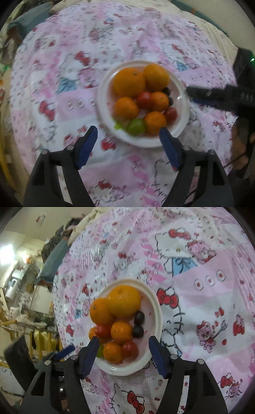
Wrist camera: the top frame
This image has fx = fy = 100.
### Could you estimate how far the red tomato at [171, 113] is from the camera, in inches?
7.1

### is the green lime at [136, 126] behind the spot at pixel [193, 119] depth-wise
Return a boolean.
false

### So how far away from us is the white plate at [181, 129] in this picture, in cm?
16.7

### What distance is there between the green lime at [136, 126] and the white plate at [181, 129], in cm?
9.1

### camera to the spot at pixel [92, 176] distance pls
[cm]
12.9

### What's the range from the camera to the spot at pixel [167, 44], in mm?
294

